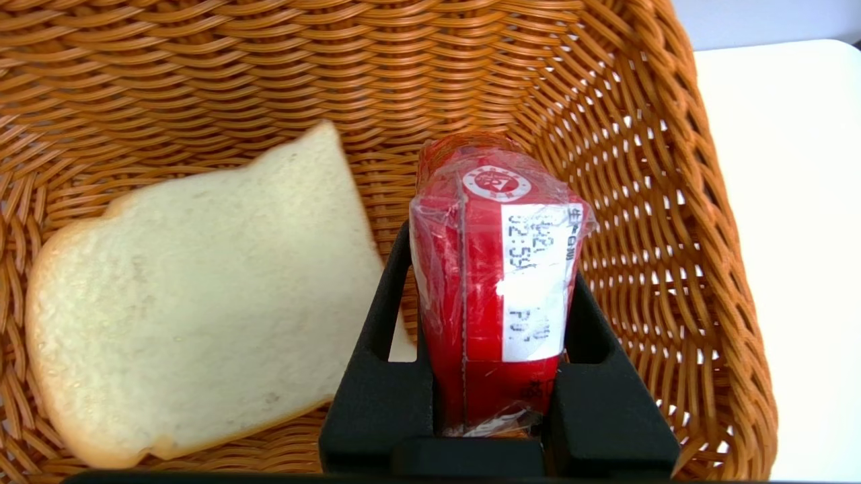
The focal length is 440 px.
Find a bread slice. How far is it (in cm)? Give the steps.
Pixel: (202, 291)
Edges: (33, 370), (375, 246)
Size in pixels = √((375 - 33)² + (370 - 246)²) = 364 px
True size ≈ 13.1 cm
Distance = focal length × true size / size in pixels = 440 × 13.1 / 364 = 15.8 cm
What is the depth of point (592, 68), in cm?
16.8
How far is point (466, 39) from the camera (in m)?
0.167
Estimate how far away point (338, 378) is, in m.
0.165
